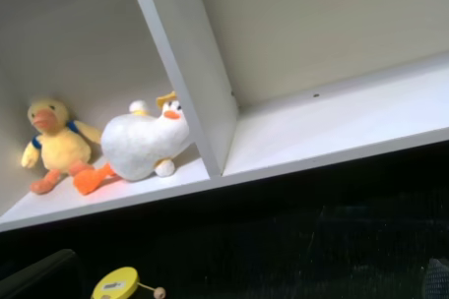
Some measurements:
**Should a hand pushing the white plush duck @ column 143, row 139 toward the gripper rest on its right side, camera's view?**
No.

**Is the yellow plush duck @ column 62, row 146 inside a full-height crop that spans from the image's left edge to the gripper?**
Yes.

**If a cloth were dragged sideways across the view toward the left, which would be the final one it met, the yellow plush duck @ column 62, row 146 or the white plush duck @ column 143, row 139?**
The yellow plush duck.

